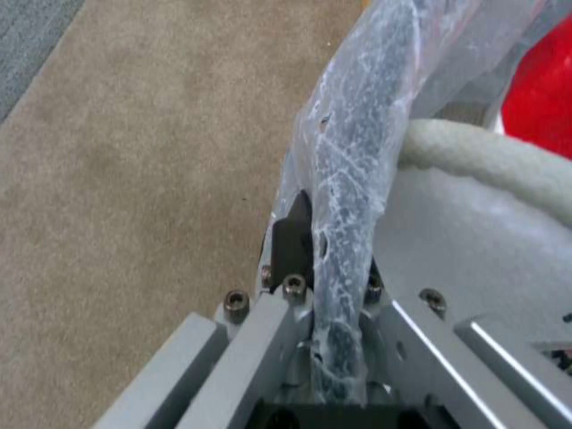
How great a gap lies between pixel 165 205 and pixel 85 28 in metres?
0.34

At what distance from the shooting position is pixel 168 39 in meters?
0.56

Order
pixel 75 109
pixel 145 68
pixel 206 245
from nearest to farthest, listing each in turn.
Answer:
pixel 206 245 → pixel 75 109 → pixel 145 68

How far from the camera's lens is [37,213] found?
42.2 cm

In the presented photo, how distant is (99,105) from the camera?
0.50 meters

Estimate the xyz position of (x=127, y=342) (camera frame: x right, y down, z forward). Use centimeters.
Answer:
(-20.8, 12.5, 37.8)

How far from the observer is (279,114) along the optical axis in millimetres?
527

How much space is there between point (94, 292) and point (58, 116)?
253mm

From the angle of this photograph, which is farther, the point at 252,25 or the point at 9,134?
the point at 252,25

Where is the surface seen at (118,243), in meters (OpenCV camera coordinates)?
(-0.244, 0.030, 0.420)

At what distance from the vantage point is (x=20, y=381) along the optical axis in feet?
1.15

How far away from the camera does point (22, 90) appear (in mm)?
493

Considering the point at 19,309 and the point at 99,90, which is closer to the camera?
the point at 19,309

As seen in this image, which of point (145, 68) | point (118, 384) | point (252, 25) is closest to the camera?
point (118, 384)

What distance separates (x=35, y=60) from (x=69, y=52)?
5.6 cm

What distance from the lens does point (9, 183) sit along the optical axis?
43.4 centimetres

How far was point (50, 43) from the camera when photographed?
53.4 centimetres

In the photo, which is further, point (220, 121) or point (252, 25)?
point (252, 25)

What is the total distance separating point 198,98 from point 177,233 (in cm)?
19.8

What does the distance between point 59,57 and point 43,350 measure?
39.6cm

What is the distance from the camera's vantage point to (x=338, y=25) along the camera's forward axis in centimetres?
61.9

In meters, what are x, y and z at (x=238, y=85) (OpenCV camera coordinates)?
(-0.088, -0.183, 0.540)

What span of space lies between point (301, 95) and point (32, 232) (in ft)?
1.50
